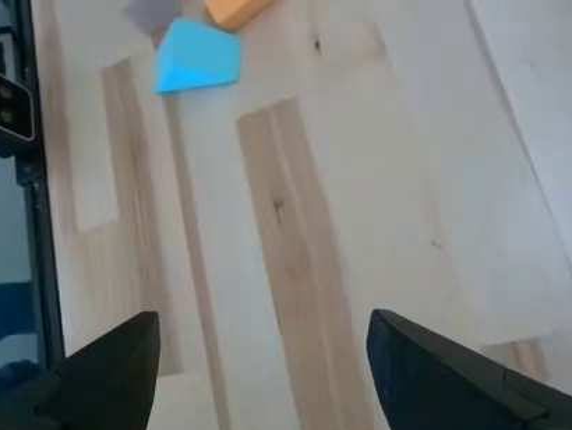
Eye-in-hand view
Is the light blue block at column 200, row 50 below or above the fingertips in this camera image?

In the camera image, the light blue block at column 200, row 50 is above the fingertips.

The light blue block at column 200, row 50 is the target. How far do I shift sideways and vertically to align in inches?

To face the light blue block at column 200, row 50 head-on, the hand should translate 1.0 inches to the left and 3.0 inches up.

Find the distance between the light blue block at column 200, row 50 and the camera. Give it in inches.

The light blue block at column 200, row 50 is at a depth of 10.4 inches.

